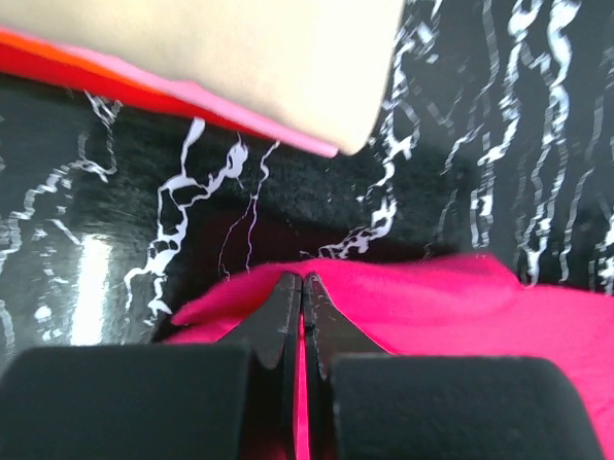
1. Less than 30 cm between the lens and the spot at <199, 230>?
yes
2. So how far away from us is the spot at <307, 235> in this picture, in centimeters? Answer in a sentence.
The range from the camera to the spot at <307, 235> is 25.5 cm.
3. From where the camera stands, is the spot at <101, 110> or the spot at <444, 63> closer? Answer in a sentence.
Of the spot at <101, 110> and the spot at <444, 63>, the shallower in depth is the spot at <101, 110>.
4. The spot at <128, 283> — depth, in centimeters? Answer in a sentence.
Measured from the camera, the spot at <128, 283> is 22.1 cm away.
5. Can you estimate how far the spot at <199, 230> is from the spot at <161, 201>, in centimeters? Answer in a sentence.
distance from the spot at <161, 201> to the spot at <199, 230> is roughly 2.6 cm
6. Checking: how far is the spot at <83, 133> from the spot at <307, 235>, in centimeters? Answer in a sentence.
Taking depth into account, the spot at <83, 133> and the spot at <307, 235> are 13.6 cm apart.
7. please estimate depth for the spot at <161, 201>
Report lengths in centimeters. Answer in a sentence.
The range from the camera to the spot at <161, 201> is 22.2 cm.
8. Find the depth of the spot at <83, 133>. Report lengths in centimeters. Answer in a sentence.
From the lens, the spot at <83, 133> is about 20.6 cm away.
